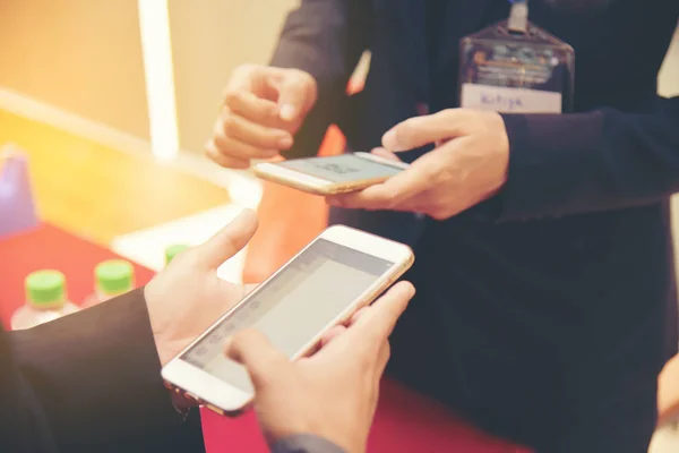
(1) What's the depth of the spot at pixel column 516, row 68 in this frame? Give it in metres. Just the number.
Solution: 0.921
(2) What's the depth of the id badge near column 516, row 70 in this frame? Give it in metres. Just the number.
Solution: 0.922
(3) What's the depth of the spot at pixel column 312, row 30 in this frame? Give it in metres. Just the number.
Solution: 1.058
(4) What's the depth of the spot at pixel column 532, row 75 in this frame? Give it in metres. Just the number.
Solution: 0.920
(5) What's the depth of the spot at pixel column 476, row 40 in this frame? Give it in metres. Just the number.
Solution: 0.908
